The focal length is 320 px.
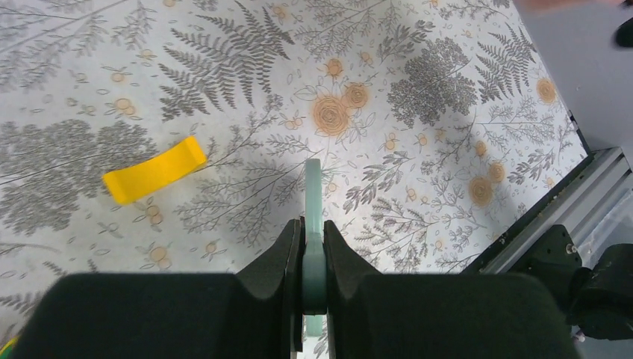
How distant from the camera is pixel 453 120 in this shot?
0.408 meters

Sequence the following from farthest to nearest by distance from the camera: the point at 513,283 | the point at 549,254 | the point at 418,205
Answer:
the point at 549,254 > the point at 418,205 > the point at 513,283

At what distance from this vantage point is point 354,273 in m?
0.083

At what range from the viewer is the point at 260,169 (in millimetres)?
312

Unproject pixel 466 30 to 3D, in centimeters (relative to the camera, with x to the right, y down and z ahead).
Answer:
(20.5, -21.0, 43.8)

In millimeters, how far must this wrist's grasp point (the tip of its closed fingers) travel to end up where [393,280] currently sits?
114

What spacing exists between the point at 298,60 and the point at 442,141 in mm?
200

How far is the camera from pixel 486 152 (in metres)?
0.422

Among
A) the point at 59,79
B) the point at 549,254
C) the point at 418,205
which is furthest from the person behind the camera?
the point at 549,254

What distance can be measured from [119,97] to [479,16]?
467 millimetres

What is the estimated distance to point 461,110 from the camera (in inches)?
16.36

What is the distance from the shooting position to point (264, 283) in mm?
74

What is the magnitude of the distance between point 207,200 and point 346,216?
0.139 meters

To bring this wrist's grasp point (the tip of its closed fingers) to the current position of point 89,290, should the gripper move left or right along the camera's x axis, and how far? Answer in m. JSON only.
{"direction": "left", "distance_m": 0.022}

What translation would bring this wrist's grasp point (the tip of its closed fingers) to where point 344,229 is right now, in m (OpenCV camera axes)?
(0.030, 0.030, 0.185)

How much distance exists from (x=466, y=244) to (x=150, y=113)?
0.372 metres

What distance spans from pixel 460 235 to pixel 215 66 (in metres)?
0.335

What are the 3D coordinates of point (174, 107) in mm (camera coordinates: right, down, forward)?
(-131, -69, 290)

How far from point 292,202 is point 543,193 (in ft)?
1.221

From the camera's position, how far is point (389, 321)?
3.4 cm

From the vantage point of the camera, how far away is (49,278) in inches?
9.53

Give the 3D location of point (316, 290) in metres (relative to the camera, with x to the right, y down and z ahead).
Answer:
(0.000, 0.033, 0.100)

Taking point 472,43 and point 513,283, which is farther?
point 472,43

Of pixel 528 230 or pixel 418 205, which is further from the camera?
pixel 528 230

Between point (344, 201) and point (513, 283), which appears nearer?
point (513, 283)

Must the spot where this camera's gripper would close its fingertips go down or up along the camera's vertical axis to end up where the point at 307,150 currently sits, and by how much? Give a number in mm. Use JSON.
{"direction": "up", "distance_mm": 52}

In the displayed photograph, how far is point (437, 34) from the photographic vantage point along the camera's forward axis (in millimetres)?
418
